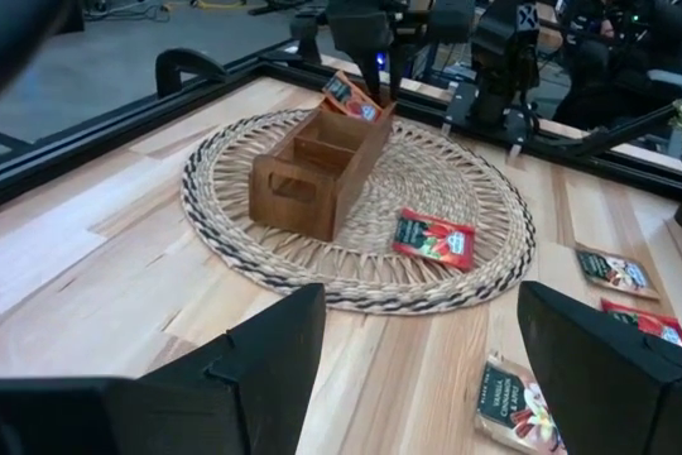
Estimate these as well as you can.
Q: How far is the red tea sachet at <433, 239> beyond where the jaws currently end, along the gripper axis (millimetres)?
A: 269 mm.
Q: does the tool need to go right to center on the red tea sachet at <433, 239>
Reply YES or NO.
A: YES.
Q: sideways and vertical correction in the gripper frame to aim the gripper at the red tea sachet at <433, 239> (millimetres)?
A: 33 mm right, then 86 mm down.
